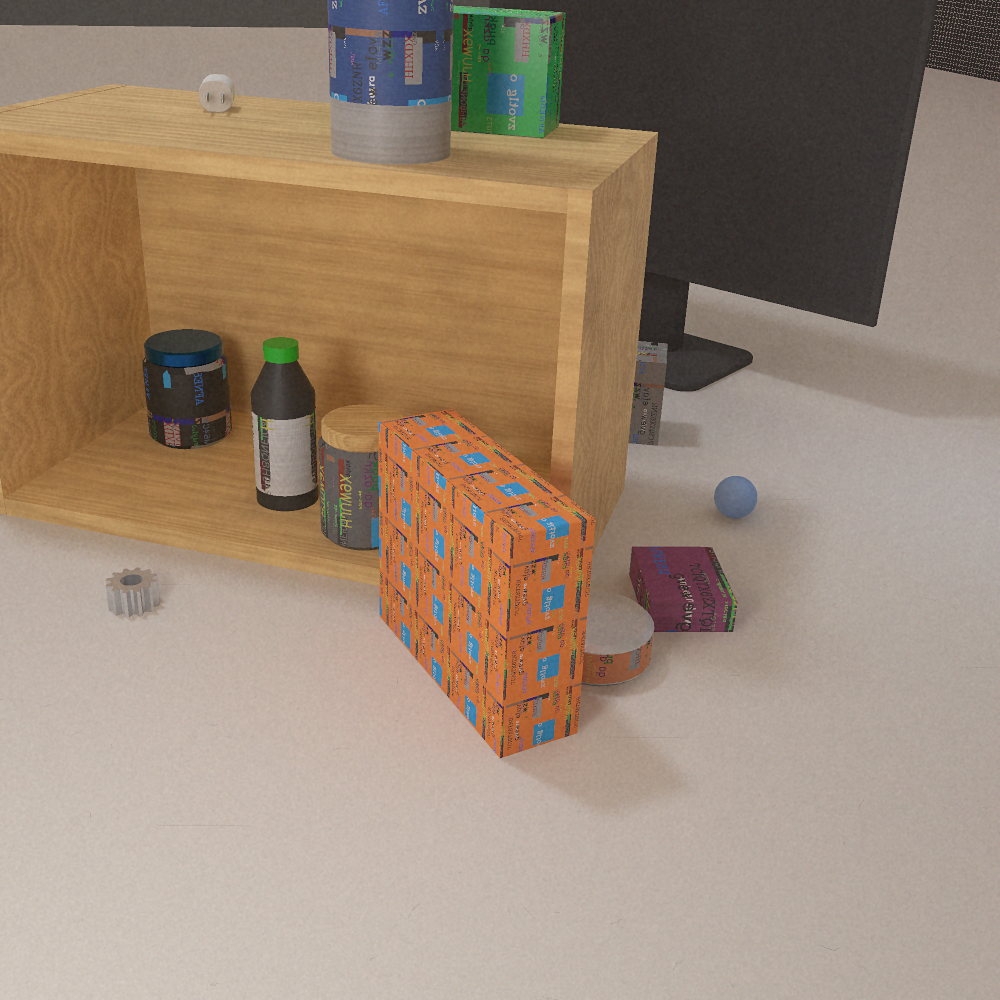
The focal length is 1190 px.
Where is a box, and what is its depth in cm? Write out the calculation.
Position in the image: (683, 589)
Edges: (634, 589), (730, 589)
Span in pixels = 730 - 634 = 96 px
Real span ≈ 7.6 cm
Depth = focal length * real span / span in pixels = 1190 * 7.6 / 96 = 94.2 cm
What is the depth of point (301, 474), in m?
1.041
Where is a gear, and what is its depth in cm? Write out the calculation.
Position in the image: (132, 592)
Edges: (107, 595), (158, 589)
Span in pixels = sqrt((158 - 107)^2 + (595 - 589)^2) = 51 px
Real span ≈ 3.8 cm
Depth = focal length * real span / span in pixels = 1190 * 3.8 / 51 = 88.7 cm
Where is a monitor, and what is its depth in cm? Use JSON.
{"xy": [754, 147], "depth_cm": 132.1}
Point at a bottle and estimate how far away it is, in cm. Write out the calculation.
Position in the image: (284, 430)
Edges: (280, 337), (287, 510)
Span in pixels = sqrt((287 - 280)^2 + (510 - 337)^2) = 173 px
Real span ≈ 15.2 cm
Depth = focal length * real span / span in pixels = 1190 * 15.2 / 173 = 104.6 cm
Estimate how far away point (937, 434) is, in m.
1.311
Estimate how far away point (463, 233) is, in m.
1.094
